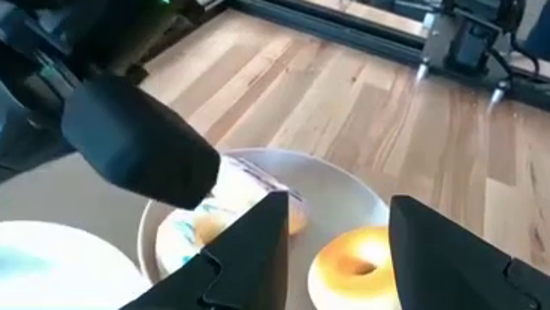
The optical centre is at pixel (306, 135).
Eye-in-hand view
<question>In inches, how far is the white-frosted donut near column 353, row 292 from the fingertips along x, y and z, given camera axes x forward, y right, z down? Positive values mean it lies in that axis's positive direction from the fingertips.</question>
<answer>(7.9, 0.8, 3.2)</answer>
